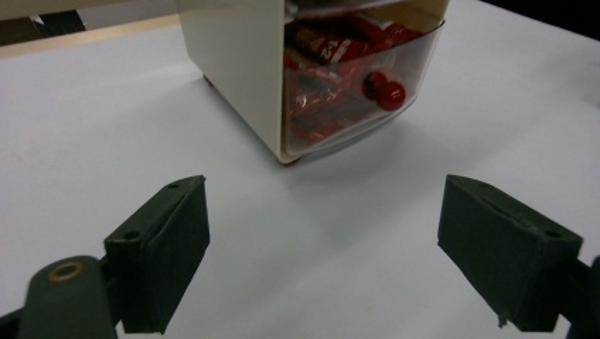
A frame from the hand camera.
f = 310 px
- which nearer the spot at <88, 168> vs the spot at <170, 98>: The spot at <88, 168>
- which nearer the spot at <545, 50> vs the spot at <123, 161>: The spot at <123, 161>
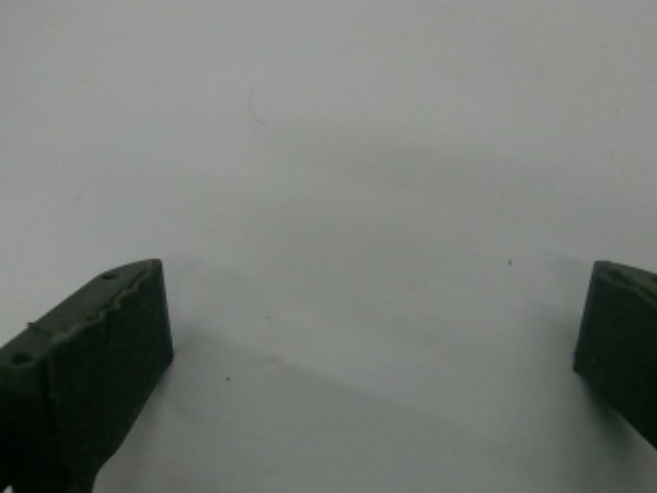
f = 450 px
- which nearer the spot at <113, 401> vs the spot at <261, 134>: The spot at <113, 401>
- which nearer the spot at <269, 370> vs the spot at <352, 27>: The spot at <269, 370>
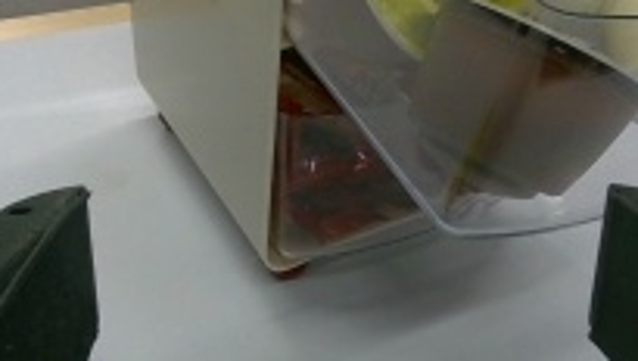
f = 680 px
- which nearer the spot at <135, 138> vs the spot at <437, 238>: The spot at <437, 238>
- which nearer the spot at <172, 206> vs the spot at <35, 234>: The spot at <35, 234>
